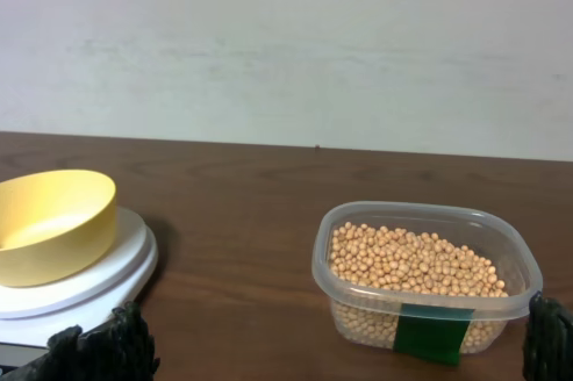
**which way to nudge the arm for the yellow scoop located at (40, 218), left or right
A) right
B) left**
B

**What lateral correction lines the TCP up with the scale located at (14, 317)?
A) right by 0.232 m
B) left by 0.232 m**
B

**what depth is the yellow scoop located at (40, 218) at
A) 0.721 m
B) 0.334 m**
B

